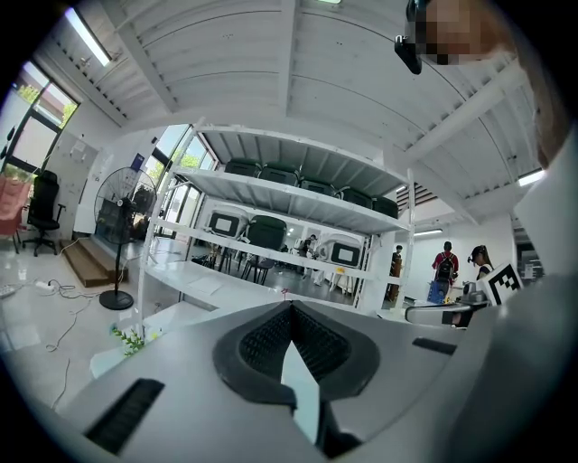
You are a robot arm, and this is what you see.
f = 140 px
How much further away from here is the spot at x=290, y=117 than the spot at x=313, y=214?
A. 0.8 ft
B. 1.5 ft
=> A.
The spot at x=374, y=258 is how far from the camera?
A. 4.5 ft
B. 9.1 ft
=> A.
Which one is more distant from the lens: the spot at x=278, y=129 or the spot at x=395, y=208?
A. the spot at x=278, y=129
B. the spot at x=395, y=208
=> A.
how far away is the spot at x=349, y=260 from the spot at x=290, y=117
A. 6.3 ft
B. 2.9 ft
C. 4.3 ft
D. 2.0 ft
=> A.
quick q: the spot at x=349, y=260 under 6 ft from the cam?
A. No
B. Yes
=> B.
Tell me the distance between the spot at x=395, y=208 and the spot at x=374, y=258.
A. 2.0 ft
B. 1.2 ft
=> A.
